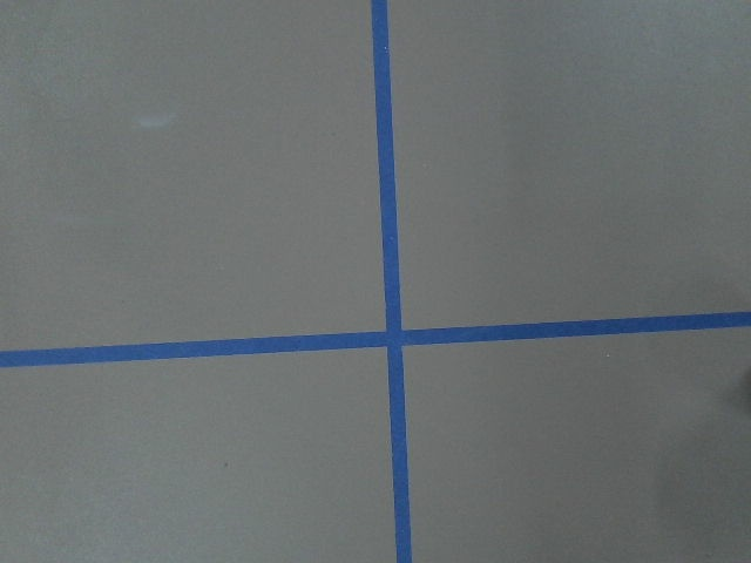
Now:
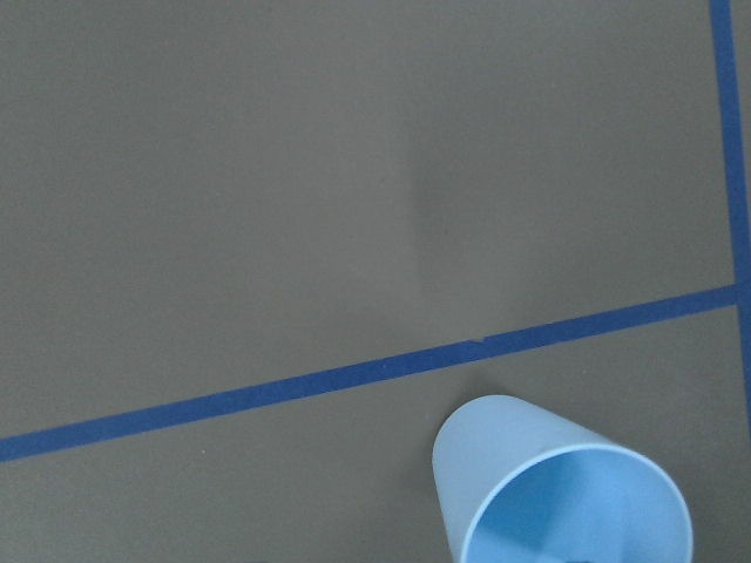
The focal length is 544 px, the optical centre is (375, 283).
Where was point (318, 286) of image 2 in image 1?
[694, 259]
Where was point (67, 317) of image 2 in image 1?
[541, 255]
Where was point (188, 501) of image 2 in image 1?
[589, 389]
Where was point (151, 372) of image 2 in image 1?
[584, 298]
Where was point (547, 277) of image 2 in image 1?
out of view
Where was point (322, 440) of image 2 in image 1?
[679, 362]
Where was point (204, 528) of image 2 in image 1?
[595, 409]
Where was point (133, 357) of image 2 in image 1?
[574, 287]
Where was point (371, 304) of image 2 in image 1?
[725, 276]
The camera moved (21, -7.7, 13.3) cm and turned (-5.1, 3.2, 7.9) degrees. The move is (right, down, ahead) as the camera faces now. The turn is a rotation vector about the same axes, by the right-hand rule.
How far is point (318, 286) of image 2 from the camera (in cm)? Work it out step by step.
In image 1: (694, 259)
Lens distortion: small
Corrected for the turn = (694, 259) rotated by (5.1, -3.2, -7.9) degrees = (648, 171)
Disparity in x = 648 - 318 = 330 px
Pixels from centre = 648 - 375 = 273 px
Depth = (focal length * move right - pixels from centre * move ahead) / disparity = (544 * 21 - 273 * 13.3) / 330 = (11424 - 3630.9) / 330 = 7793.1 / 330 = 23.6 cm
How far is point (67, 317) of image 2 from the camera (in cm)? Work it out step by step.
In image 1: (541, 255)
Lens distortion: small
Corrected for the turn = (541, 255) rotated by (5.1, -3.2, -7.9) degrees = (501, 187)
Disparity in x = 501 - 67 = 434 px
Pixels from centre = 501 - 375 = 126 px
Depth = (focal length * move right - pixels from centre * move ahead) / disparity = (544 * 21 - 126 * 13.3) / 434 = (11424 - 1675.8) / 434 = 9748.2 / 434 = 22.5 cm
